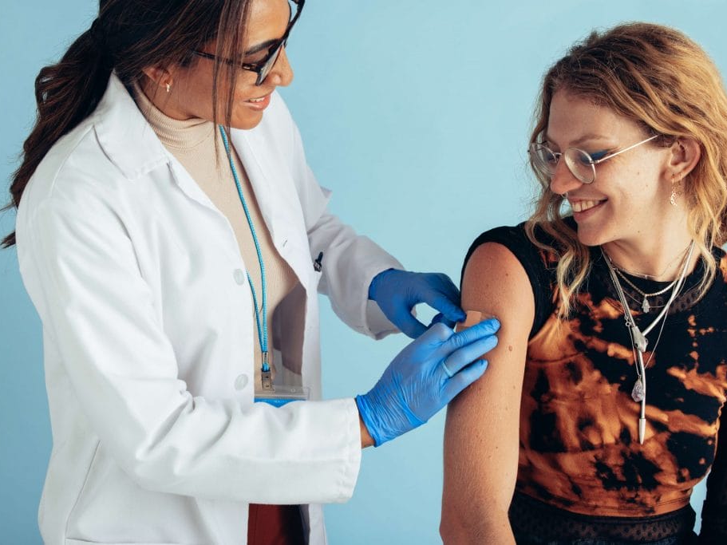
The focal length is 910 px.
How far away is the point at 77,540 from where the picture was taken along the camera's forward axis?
1586mm

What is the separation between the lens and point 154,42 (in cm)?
147

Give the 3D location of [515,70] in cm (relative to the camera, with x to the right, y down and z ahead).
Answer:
(48, -64, 288)

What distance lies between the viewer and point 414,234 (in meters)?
2.97

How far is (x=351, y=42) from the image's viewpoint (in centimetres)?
277

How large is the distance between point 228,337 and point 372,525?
1.77 m

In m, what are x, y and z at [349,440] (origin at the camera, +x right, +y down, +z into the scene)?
(-0.03, 0.29, 1.59)

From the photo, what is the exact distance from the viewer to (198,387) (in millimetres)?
1635

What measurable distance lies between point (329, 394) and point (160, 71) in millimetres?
1700

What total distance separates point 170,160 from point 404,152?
1.34 metres

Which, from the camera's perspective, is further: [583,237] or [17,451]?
[17,451]

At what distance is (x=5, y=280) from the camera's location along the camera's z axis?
2617 mm

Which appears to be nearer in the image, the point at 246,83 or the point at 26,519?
the point at 246,83

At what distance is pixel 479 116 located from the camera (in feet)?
9.50

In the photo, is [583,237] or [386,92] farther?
[386,92]

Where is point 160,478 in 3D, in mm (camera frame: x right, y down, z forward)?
(-334, 338, 1490)

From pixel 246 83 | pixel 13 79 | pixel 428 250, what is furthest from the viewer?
pixel 428 250

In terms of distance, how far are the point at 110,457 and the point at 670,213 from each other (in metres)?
1.14

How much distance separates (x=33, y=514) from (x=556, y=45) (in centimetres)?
223

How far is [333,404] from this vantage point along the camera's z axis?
1.61 m

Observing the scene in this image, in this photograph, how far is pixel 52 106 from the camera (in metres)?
1.64

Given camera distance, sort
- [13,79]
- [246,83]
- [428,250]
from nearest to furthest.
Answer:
[246,83] < [13,79] < [428,250]

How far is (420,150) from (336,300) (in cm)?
90
